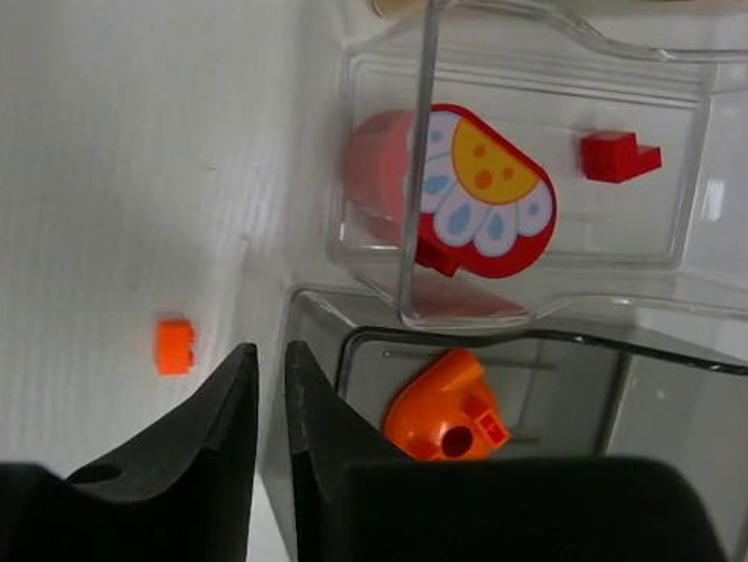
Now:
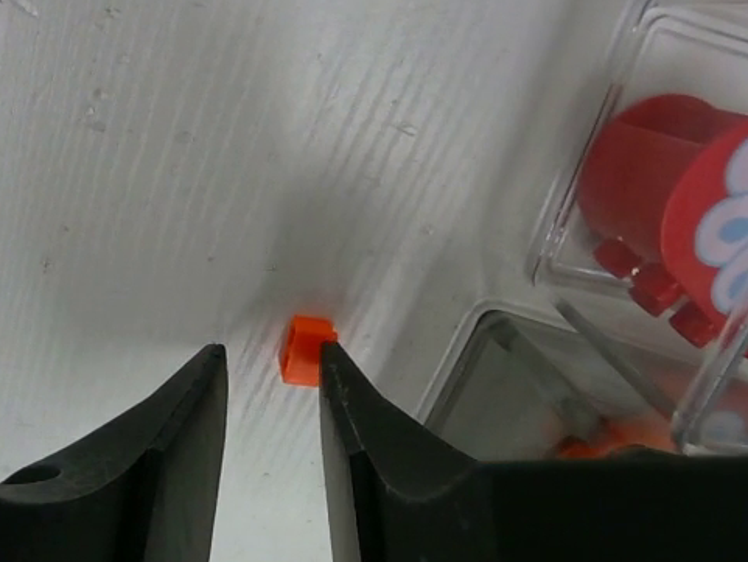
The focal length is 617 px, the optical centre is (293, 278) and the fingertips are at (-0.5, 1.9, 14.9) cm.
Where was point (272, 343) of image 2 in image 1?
[143, 345]
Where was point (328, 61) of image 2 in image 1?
[142, 131]
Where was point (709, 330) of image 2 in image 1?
[452, 263]
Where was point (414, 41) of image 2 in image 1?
[198, 106]
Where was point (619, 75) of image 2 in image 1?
[348, 104]
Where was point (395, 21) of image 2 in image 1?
[181, 95]
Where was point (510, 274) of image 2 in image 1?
[314, 260]
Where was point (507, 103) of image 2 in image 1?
[277, 137]
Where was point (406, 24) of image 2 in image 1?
[190, 96]
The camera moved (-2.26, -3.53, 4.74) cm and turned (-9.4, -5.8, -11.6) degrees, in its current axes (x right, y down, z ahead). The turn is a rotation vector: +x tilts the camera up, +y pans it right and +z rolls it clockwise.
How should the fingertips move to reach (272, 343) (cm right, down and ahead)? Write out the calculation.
In image 1: (143, 345)
Lens distortion: small
Without the rotation = (143, 345) rotated by (9.4, 5.8, 11.6) degrees = (208, 219)
Parallax in y = 219 − 343 = -124 px
Pixels from centre = 219 − 278 = -59 px
Depth = (focal length × move down − pixels from centre × move ahead) / parallax = (617 × (-3.53) − (-59) × 4.74) / (-124) = (-2178.01 − (-279.66)) / (-124) = -1898.35 / (-124) = 15.3 cm
Right of the camera = (x − centre x) × depth / focal length = (272 − 293) × 15.3 / 617 = -0.5 cm
Down from the camera = (y − centre y) × depth / focal length = (343 − 278) × 15.3 / 617 = 1.6 cm
From the fingertips = (right, down, depth) − fingertips = (-0.5, 1.6, 15.3) − (-0.5, 1.9, 14.9) = (0.0, -0.3, 0.4) cm
Between the fingers? yes
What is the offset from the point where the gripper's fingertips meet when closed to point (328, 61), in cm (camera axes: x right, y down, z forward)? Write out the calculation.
In image 1: (142, 131)
Lens distortion: small
Without the rotation = (142, 131) rotated by (9.4, 5.8, 11.6) degrees = (244, 0)
Parallax in x = 244 − 328 = -84 px
Pixels from centre = 244 − 293 = -49 px
Depth = (focal length × move right − pixels from centre × move ahead) / parallax = (617 × (-2.26) − (-49) × 4.74) / (-84) = (-1394.42 − (-232.26)) / (-84) = -1162.16 / (-84) = 13.8 cm
Right of the camera = (x − centre x) × depth / focal length = (328 − 293) × 13.8 / 617 = 0.8 cm
Down from the camera = (y − centre y) × depth / focal length = (61 − 278) × 13.8 / 617 = -4.9 cm
From the fingertips = (right, down, depth) − fingertips = (0.8, -4.9, 13.8) − (-0.5, 1.9, 14.9) = (1.3, -6.8, -1.1) cm
Between the fingers? no
